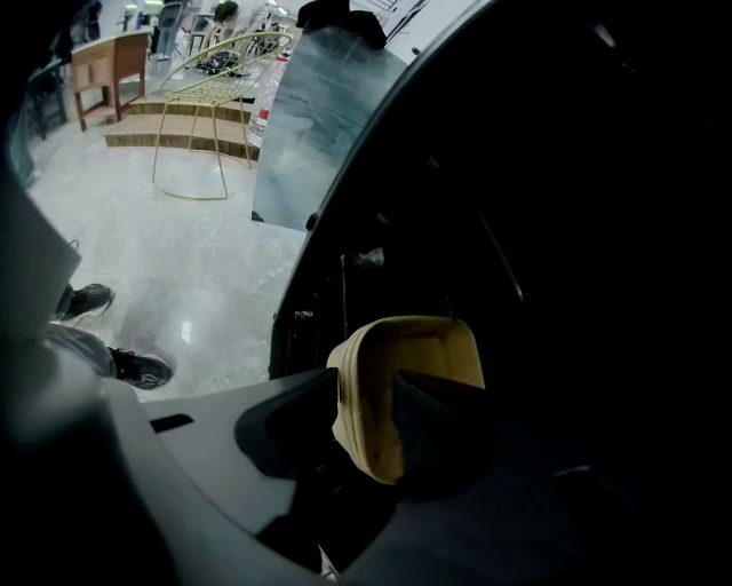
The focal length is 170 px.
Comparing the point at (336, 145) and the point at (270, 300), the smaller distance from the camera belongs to the point at (336, 145).
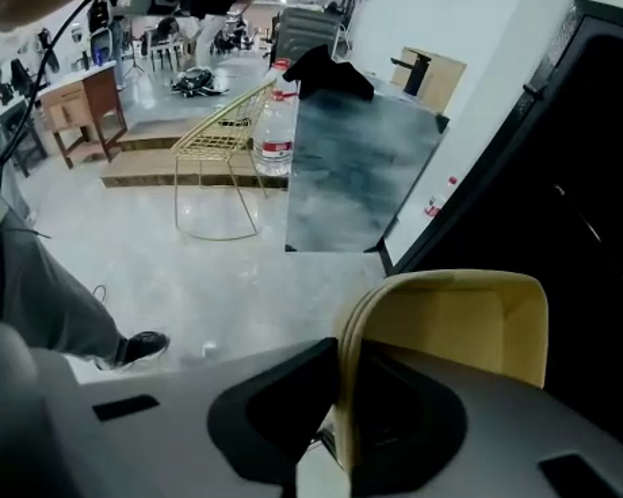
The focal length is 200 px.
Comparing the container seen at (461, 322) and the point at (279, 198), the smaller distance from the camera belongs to the container seen at (461, 322).
